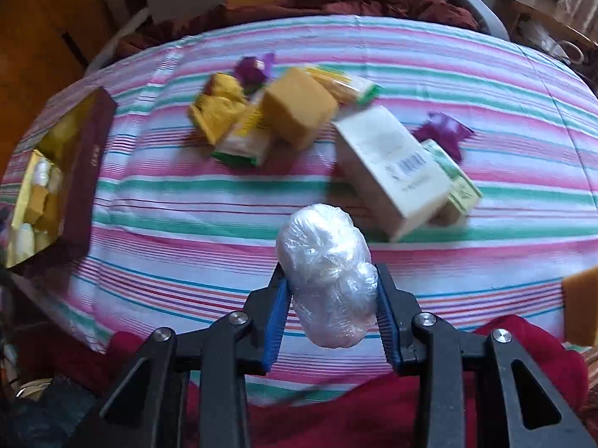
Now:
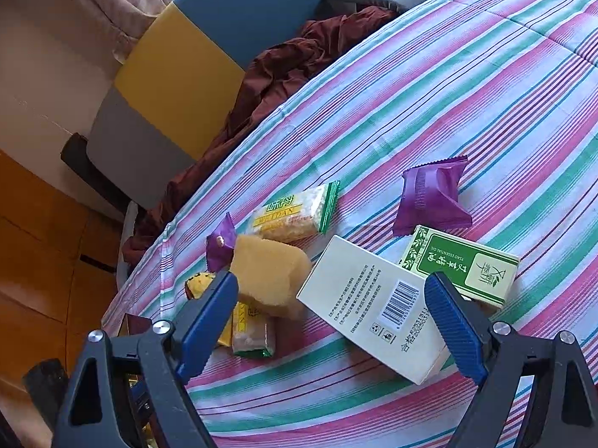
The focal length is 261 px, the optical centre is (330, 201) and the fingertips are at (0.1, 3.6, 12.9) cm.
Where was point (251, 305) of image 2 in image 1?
[268, 118]
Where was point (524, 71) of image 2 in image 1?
[536, 127]
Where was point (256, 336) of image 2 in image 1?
[252, 146]
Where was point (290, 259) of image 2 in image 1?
[327, 104]
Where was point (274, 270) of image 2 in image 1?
[312, 102]
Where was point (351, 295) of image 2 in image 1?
[378, 142]
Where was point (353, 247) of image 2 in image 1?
[392, 117]
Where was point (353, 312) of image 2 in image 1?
[375, 152]
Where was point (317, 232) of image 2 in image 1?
[352, 103]
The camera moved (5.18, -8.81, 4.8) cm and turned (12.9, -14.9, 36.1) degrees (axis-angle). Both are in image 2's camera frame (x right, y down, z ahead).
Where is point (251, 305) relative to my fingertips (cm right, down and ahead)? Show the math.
Same point in image 1: (268, 118)
Lens distortion: too large to triangulate
Depth by eye ≈ 19.8 cm
Right of the camera ≈ -6.6 cm
Down from the camera ≈ 8.6 cm
Offset = (right, down, depth) - fingertips = (-6.6, 8.6, 19.8) - (0.1, 3.6, 12.9) = (-6.7, 5.0, 6.9) cm
Between the fingers? no
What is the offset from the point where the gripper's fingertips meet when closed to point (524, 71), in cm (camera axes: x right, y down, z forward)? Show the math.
Same point in image 1: (536, 127)
Lens distortion: too large to triangulate
Depth by eye ≈ 18.4 cm
Right of the camera ≈ 19.7 cm
Down from the camera ≈ -13.2 cm
Offset = (right, down, depth) - fingertips = (19.7, -13.2, 18.4) - (0.1, 3.6, 12.9) = (19.6, -16.8, 5.5) cm
Between the fingers? no
